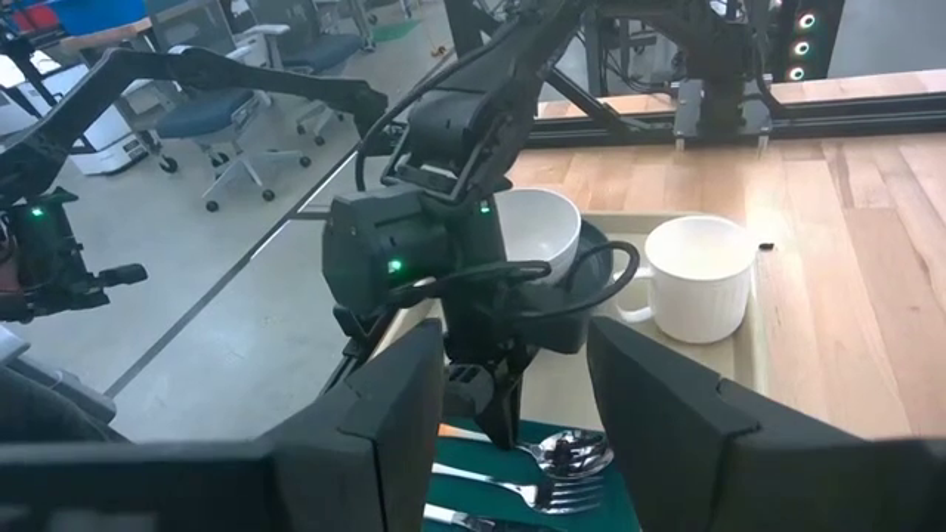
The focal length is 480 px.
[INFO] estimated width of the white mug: 9.1 cm
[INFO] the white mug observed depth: 42.6 cm
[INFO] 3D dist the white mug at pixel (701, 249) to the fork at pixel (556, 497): 24.7 cm
